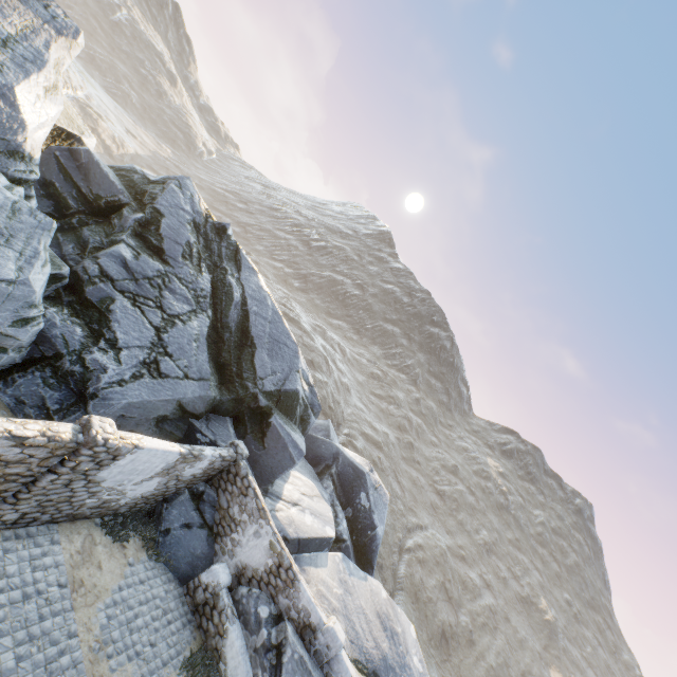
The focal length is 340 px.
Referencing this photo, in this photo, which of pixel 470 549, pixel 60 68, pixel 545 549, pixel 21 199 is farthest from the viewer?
pixel 545 549

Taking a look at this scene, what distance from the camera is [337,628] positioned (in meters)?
10.3

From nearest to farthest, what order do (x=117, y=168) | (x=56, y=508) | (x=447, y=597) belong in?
(x=56, y=508), (x=117, y=168), (x=447, y=597)

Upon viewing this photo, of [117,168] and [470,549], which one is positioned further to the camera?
[470,549]

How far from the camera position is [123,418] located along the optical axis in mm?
10234

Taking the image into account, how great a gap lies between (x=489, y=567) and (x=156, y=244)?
59045 mm

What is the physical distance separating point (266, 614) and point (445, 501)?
50.1m

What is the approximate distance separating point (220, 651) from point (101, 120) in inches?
3191

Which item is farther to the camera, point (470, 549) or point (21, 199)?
point (470, 549)

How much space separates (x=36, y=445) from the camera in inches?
232

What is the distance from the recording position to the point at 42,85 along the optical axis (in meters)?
11.0

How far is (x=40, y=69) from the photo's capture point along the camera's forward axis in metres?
10.9

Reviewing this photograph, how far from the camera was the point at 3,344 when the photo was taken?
8242 millimetres

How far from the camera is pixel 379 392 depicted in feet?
207

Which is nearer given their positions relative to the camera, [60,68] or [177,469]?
[177,469]

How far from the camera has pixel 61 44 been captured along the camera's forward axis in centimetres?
1255

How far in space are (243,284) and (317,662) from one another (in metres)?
14.3

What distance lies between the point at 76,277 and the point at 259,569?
36.6ft

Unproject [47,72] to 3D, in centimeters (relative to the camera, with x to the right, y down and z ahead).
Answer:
(-970, -885, 1127)

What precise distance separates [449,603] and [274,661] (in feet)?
112

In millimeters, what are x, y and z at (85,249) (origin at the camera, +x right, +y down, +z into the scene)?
(-9350, -3299, 12492)

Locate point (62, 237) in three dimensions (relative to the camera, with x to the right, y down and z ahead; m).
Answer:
(-10.70, -3.92, 13.15)

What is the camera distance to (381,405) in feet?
197
